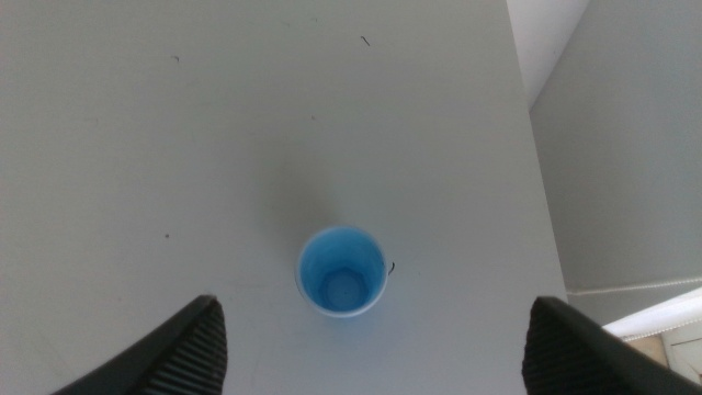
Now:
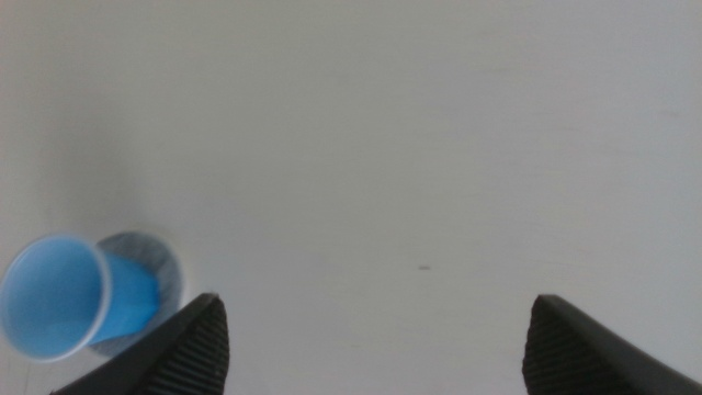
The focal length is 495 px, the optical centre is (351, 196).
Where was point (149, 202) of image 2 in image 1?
out of view
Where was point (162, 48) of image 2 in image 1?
out of view
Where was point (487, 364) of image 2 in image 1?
[232, 299]
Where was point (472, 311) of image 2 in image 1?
[222, 264]
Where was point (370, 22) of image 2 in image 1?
[147, 76]
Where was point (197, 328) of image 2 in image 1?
on the gripper
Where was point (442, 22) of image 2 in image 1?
[201, 75]
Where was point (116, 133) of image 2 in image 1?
out of view
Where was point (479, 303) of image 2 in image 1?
[227, 258]
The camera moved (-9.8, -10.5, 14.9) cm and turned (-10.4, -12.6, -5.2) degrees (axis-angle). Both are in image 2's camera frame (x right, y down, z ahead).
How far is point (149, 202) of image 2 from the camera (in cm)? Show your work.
In image 1: out of view, so can't triangulate
Depth by eye: about 38.8 cm
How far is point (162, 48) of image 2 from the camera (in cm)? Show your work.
In image 1: out of view, so can't triangulate
Depth by eye: about 41.4 cm
